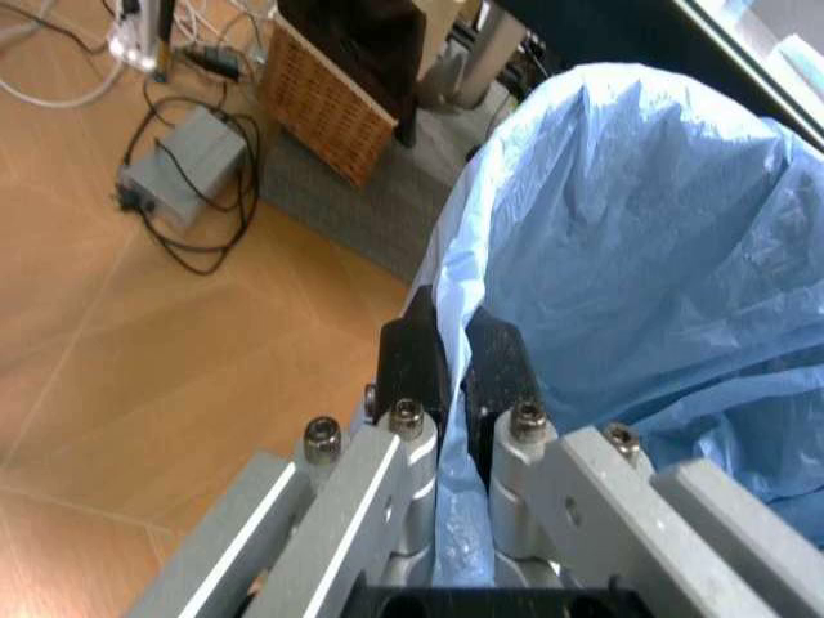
How wide is the wicker basket from the gripper's point of view? In meters, please.

roughly 0.188 m

